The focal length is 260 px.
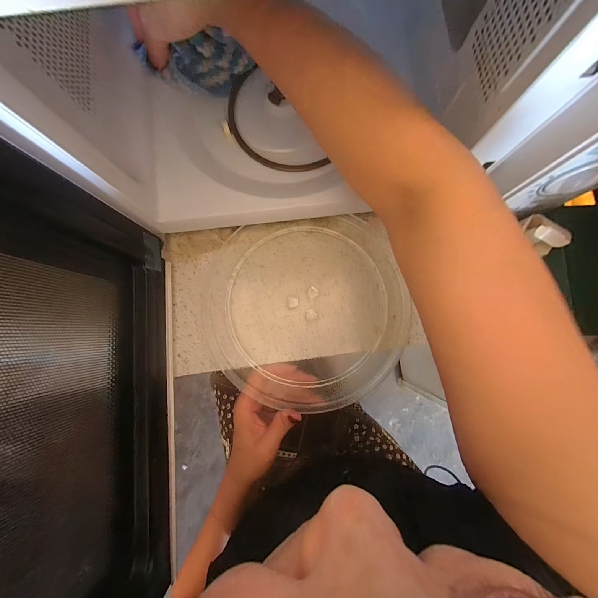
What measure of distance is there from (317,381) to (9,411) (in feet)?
0.792

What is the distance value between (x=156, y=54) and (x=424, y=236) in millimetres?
321

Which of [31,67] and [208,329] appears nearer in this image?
[31,67]

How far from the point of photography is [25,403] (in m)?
0.162

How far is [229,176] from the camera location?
0.299 m

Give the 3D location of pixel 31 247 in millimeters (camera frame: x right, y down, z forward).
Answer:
(-175, -34, 169)

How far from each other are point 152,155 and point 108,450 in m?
0.282

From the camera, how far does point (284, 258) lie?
12.72 inches

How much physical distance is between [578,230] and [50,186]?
1.837 ft

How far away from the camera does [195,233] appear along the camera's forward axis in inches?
12.92

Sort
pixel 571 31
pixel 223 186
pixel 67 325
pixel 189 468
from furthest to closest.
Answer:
pixel 189 468
pixel 223 186
pixel 67 325
pixel 571 31

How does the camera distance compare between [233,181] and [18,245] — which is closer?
[18,245]

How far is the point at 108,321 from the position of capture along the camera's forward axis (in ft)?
0.750

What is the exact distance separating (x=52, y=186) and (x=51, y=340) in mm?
106

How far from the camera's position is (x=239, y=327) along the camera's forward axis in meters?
0.311

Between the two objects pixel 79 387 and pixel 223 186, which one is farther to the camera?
pixel 223 186

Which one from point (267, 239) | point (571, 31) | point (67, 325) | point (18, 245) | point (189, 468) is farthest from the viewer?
point (189, 468)

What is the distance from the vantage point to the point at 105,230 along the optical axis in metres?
0.222

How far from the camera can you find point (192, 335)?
31.3cm

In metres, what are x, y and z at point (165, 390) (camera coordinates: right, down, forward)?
(-0.147, 0.100, 0.285)

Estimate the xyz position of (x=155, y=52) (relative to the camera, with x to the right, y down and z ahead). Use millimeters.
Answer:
(-145, -250, 262)

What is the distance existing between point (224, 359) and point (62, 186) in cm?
20.5

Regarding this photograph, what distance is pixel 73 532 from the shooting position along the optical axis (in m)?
0.182
